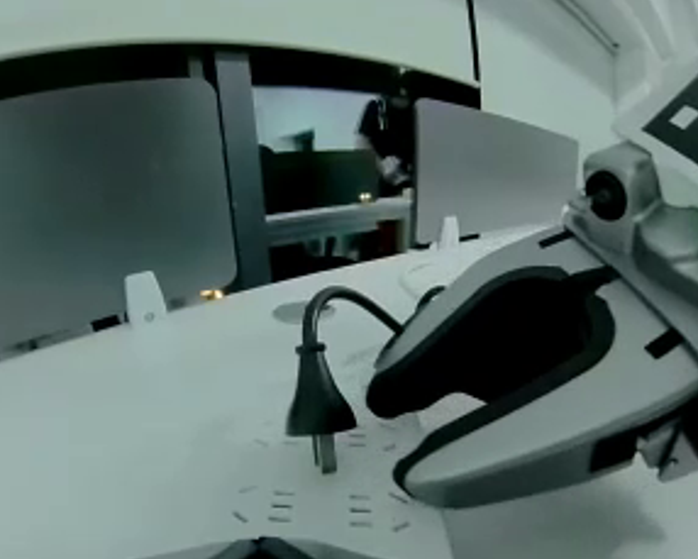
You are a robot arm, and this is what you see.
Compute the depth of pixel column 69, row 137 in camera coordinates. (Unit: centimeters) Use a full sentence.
The depth of pixel column 69, row 137 is 28.6 centimeters.
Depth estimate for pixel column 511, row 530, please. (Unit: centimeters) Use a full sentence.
Pixel column 511, row 530 sits 14.0 centimeters from the camera.
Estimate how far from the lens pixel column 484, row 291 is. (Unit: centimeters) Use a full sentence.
In camera coordinates, pixel column 484, row 291 has a depth of 15.8 centimeters.
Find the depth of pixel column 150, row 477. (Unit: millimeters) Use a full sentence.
Pixel column 150, row 477 lies at roughly 152 millimeters from the camera.
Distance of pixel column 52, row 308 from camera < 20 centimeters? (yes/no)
No.
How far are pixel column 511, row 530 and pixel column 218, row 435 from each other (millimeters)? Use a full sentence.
The distance separating pixel column 511, row 530 and pixel column 218, row 435 is roughly 162 millimeters.
